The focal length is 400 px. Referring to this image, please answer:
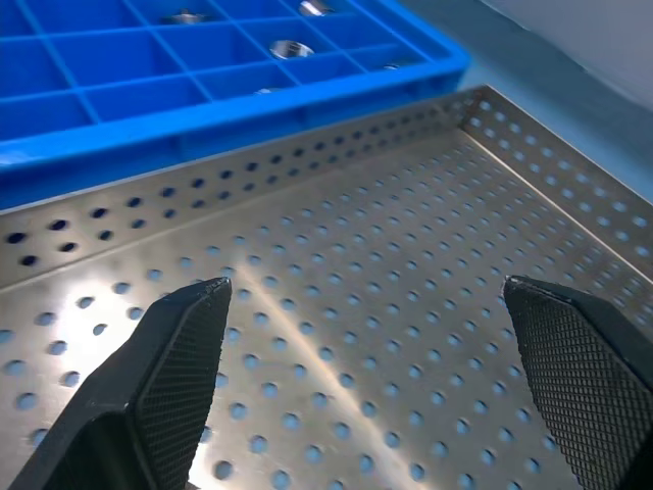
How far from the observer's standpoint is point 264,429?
17.1 centimetres

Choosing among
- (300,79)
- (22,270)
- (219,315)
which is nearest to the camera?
(219,315)

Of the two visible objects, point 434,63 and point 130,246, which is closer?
point 130,246

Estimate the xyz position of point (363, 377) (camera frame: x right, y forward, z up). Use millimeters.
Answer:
(21, 198, -66)

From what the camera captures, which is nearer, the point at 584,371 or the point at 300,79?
the point at 584,371

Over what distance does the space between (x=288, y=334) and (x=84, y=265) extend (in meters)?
0.108

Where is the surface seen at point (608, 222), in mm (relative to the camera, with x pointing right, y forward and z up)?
(222, 307, 17)

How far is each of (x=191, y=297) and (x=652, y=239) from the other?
341 millimetres

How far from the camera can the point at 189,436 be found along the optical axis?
73 mm

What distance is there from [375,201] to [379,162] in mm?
43

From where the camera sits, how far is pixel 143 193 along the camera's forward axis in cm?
19.6

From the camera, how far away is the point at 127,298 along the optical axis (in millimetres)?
195

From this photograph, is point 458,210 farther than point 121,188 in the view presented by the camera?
Yes

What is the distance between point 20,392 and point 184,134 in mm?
131

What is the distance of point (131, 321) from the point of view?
0.618ft

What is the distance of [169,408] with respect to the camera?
66 mm

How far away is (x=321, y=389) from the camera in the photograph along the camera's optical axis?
0.619 ft

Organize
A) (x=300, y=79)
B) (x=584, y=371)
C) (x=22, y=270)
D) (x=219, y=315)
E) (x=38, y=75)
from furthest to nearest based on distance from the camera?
(x=300, y=79)
(x=38, y=75)
(x=22, y=270)
(x=219, y=315)
(x=584, y=371)

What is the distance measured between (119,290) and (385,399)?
140mm

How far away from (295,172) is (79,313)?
14.8 centimetres

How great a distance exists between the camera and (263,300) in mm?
213

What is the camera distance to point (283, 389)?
0.604ft

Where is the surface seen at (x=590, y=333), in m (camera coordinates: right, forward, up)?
(0.047, 0.070, -0.016)
